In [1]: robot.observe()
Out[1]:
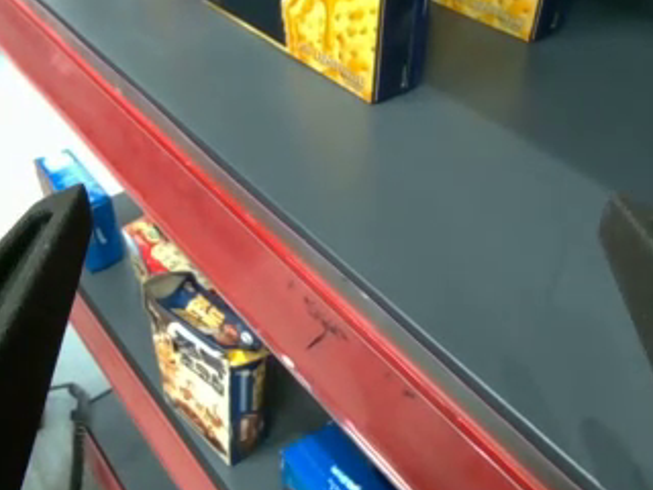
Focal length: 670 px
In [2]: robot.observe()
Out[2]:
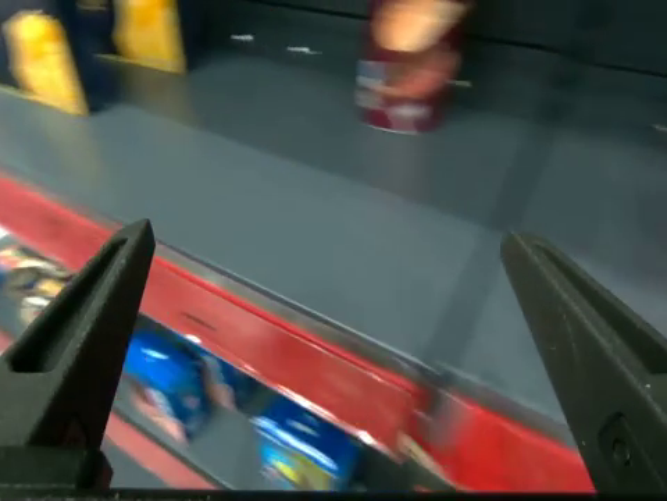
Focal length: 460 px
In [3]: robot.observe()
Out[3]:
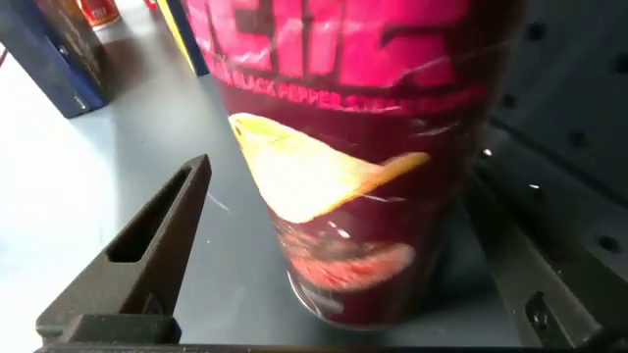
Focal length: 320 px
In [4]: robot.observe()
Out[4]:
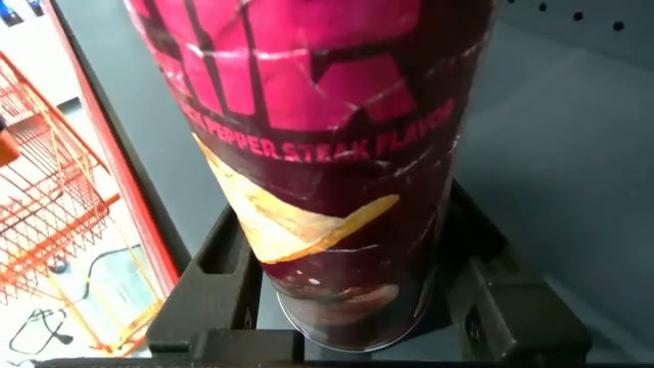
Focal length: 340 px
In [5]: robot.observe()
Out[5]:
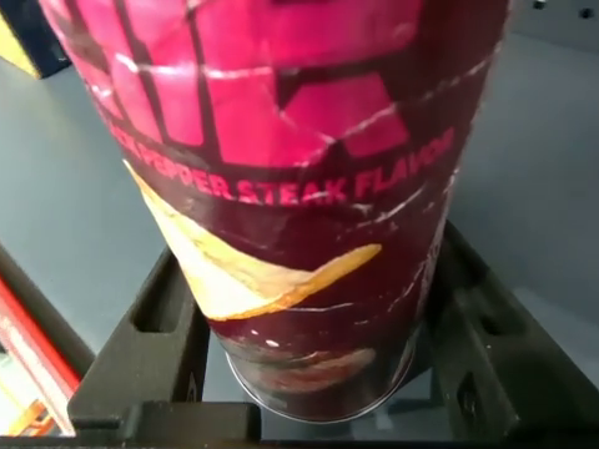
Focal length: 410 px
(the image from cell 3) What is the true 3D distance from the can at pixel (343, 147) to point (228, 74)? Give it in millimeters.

26 millimetres.

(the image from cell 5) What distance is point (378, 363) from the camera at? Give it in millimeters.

99 millimetres.

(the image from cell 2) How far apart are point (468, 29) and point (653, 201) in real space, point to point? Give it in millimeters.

214 millimetres.

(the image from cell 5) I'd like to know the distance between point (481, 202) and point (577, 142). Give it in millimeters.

60 millimetres.

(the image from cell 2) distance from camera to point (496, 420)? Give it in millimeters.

252 millimetres.

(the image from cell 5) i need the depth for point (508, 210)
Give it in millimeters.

193 millimetres.

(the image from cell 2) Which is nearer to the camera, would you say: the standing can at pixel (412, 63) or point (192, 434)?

The standing can at pixel (412, 63).

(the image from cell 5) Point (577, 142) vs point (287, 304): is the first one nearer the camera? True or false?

False.

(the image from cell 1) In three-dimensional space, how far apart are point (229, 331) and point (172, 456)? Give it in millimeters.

180 millimetres.

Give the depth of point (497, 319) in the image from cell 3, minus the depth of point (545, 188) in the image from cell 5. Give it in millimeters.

-57 millimetres.

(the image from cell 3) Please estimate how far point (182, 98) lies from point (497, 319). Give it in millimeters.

279 millimetres.

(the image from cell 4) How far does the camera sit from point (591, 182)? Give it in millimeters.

190 millimetres.

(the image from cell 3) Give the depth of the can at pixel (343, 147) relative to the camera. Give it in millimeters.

62 millimetres.

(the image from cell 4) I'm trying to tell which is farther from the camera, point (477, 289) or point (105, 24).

Point (105, 24).

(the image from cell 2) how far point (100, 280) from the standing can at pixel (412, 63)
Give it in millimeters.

343 millimetres.

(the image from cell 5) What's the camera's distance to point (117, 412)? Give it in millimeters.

70 millimetres.

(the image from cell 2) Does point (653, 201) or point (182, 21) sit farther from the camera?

Point (182, 21).

